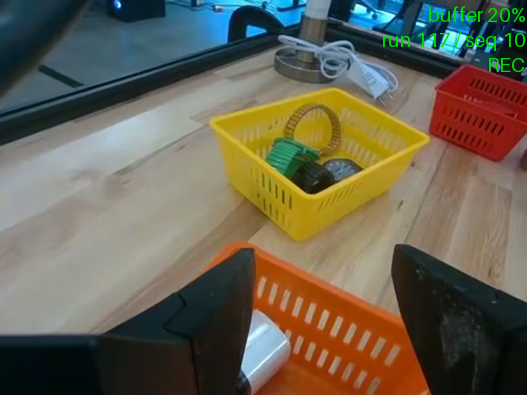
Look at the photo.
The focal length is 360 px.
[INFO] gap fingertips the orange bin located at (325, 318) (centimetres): 7.0
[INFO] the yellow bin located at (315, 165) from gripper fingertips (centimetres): 18.4
